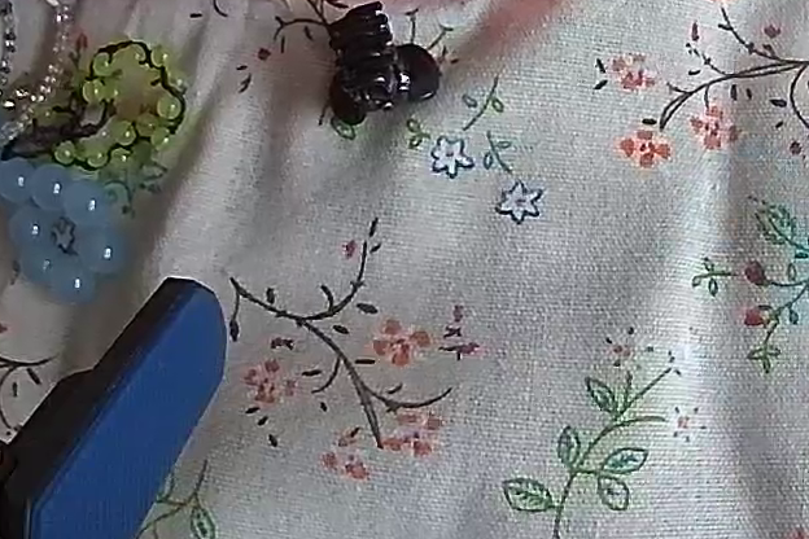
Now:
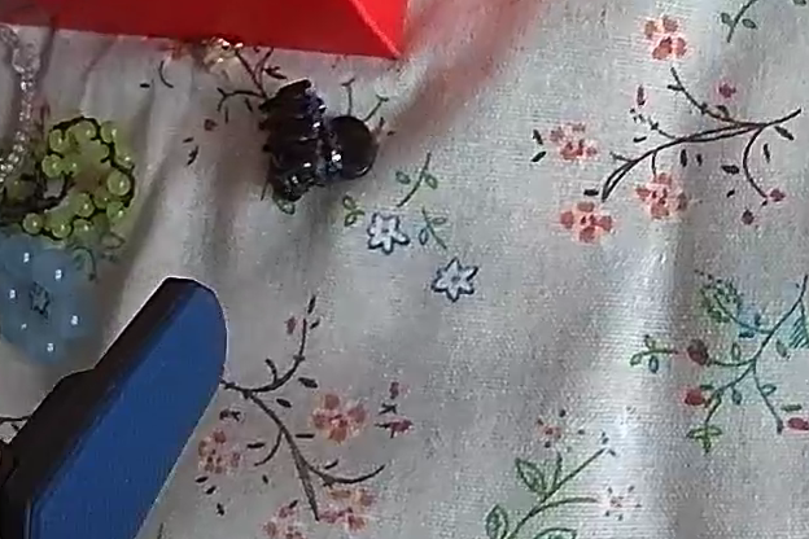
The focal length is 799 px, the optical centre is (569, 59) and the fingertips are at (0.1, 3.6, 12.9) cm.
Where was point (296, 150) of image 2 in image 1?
[368, 65]
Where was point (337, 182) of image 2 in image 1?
[403, 104]
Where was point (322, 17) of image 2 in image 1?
out of view
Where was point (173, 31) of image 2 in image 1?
out of view
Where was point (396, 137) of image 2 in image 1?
[460, 65]
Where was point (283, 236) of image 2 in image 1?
[343, 161]
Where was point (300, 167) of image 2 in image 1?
[372, 82]
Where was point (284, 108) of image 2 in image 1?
[354, 27]
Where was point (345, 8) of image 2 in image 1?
out of view
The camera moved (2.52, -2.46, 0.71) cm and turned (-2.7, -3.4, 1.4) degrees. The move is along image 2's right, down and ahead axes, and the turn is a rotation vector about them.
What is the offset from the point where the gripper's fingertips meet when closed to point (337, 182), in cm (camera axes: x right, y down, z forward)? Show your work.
Same point in image 1: (403, 104)
Lens distortion: small
Corrected for the turn = (403, 104) rotated by (2.7, 3.4, -1.4) degrees = (453, 69)
Parallax in x = 453 - 337 = 116 px
Pixels from centre = 453 - 569 = -116 px
Depth = (focal length * move right - pixels from centre * move ahead) / parallax = (799 * 2.52 - (-116) * 0.71) / 116 = (2013.48 - (-82.36)) / 116 = 2095.84 / 116 = 18.1 cm
Right of the camera: about -5.4 cm
Down from the camera: about 2.9 cm
Offset = (right, down, depth) - fingertips = (-5.4, 2.9, 18.1) - (0.1, 3.6, 12.9) = (-5.5, -0.7, 5.2) cm
Between the fingers? no
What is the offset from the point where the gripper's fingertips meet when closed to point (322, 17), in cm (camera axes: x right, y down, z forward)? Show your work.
Same point in image 1: out of view, so can't triangulate
Depth by eye: about 16.4 cm
Right of the camera: about -5.3 cm
Down from the camera: about -0.9 cm
Offset = (right, down, depth) - fingertips = (-5.3, -0.9, 16.4) - (0.1, 3.6, 12.9) = (-5.4, -4.5, 3.5) cm
Between the fingers? no
